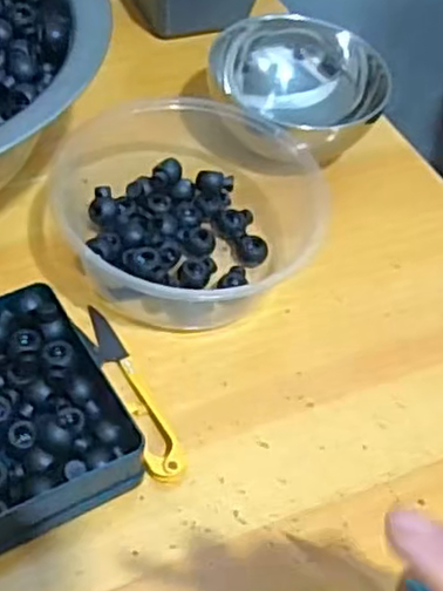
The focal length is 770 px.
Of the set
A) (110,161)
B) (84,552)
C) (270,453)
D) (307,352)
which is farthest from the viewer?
(110,161)

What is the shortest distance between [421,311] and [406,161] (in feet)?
0.392

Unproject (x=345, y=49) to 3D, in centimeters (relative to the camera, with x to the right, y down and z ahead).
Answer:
(7.4, -14.9, 48.5)

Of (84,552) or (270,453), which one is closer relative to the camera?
(84,552)

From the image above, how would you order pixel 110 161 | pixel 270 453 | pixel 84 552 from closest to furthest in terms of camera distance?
pixel 84 552
pixel 270 453
pixel 110 161

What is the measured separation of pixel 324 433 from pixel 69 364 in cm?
12.9

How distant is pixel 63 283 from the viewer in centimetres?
42.2

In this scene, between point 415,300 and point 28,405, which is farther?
point 415,300

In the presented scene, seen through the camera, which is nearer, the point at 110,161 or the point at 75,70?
the point at 75,70

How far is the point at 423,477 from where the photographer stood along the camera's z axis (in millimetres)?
380

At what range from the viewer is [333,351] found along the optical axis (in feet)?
1.371

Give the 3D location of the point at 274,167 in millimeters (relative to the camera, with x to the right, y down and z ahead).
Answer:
(33, -81, 497)

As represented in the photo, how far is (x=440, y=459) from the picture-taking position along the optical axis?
0.389 meters

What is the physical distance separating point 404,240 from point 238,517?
212 millimetres

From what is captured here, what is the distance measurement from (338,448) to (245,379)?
2.23 inches

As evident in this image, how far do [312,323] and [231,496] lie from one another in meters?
0.114

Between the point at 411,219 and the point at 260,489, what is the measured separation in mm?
211

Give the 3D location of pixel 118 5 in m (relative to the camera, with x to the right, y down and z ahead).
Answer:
(-0.079, -0.222, 0.592)

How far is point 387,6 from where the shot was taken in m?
0.901

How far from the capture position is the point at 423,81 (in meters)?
1.018

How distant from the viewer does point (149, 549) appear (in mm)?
333

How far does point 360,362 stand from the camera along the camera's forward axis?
0.416 meters

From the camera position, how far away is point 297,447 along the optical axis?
1.241 feet
